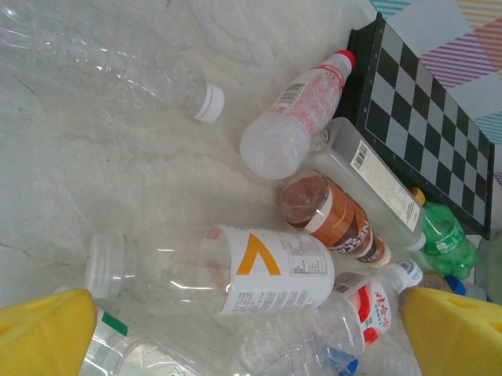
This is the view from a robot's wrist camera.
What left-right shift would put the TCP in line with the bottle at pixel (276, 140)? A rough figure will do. Right: 2 cm
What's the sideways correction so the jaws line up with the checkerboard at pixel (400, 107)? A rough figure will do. Right: 20 cm
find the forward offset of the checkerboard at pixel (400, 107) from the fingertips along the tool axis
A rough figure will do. Around 33 cm
